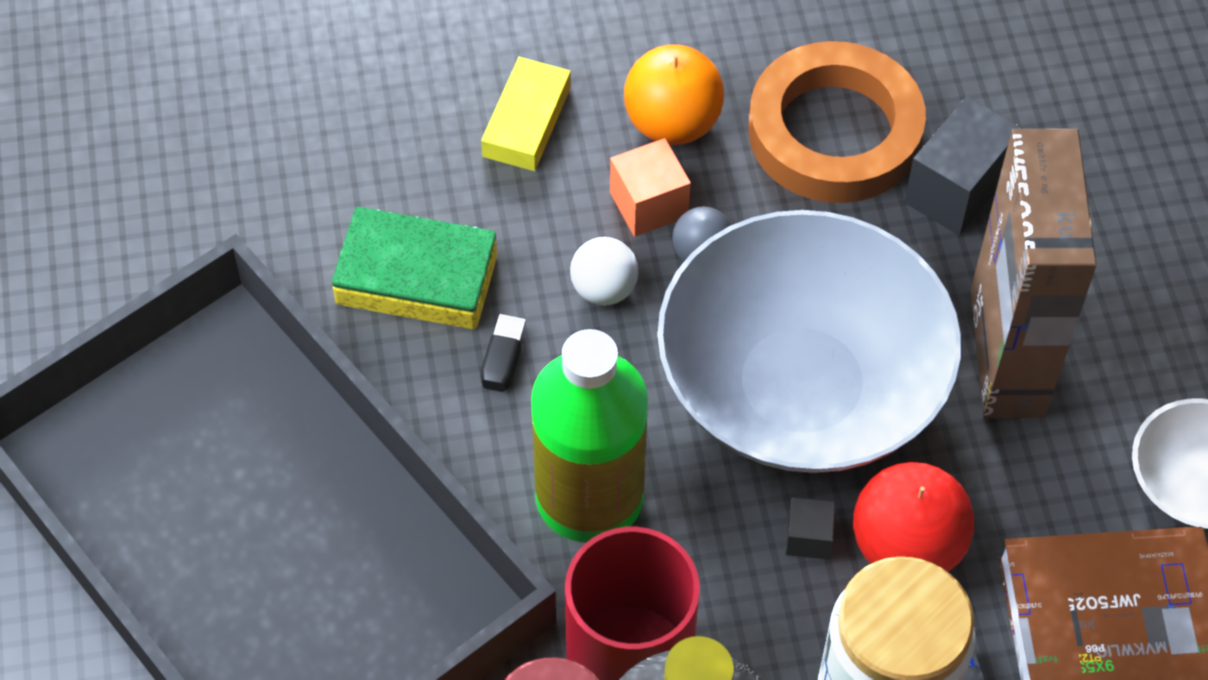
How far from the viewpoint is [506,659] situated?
1362mm

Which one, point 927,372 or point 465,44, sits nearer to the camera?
point 927,372

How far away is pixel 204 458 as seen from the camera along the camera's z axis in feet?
4.687

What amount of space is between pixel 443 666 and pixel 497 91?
0.442 metres

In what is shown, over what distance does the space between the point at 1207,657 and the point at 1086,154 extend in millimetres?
374

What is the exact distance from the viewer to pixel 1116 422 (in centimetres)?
144.9

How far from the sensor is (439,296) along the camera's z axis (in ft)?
4.798

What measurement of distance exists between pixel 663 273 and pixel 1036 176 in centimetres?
27.5

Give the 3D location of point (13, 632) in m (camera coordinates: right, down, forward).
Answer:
(-0.346, 0.172, 1.371)

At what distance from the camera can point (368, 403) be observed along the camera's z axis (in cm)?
140.9

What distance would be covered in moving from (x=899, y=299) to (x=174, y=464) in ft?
1.507

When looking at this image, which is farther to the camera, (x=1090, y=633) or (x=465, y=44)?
(x=465, y=44)

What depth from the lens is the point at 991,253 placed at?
141.9cm

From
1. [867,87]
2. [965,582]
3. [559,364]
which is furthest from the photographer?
[867,87]

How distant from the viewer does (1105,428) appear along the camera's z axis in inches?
56.97

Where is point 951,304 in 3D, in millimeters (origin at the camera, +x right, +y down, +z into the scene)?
(212, -22, 1426)

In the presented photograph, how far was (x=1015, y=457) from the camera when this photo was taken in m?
1.436
